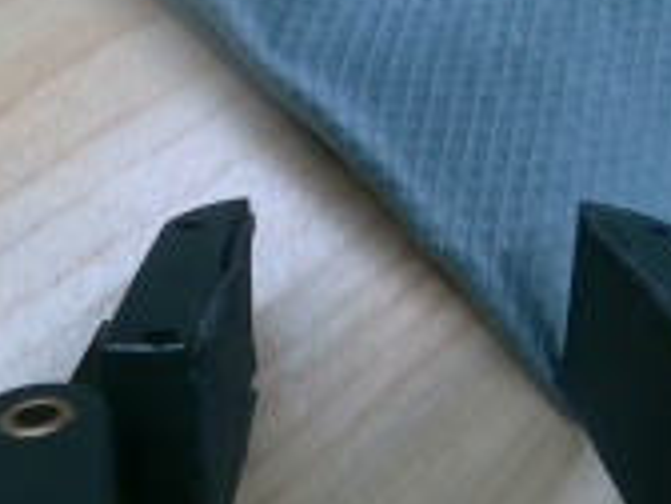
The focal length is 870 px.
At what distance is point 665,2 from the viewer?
134 millimetres

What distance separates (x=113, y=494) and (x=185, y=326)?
16 millimetres

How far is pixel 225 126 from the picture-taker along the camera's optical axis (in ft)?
0.411

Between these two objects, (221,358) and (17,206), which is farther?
(17,206)

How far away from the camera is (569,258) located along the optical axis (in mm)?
102

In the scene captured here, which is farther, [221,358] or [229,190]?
[229,190]

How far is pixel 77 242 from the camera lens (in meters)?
0.116

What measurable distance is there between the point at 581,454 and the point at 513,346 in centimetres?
1.5

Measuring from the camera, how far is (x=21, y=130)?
12.3 cm

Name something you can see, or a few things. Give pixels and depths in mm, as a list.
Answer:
- cloth (521, 2): 132 mm

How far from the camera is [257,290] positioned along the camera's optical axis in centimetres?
11.5

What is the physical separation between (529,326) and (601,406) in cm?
2.2

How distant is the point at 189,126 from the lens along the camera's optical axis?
0.125 m

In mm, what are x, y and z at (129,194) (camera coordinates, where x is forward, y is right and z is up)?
(120, -29, 8)

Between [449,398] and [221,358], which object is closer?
[221,358]

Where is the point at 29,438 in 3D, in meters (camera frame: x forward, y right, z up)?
(0.065, -0.023, -0.014)

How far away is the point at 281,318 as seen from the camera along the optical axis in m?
0.113

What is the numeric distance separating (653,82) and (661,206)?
0.024 meters
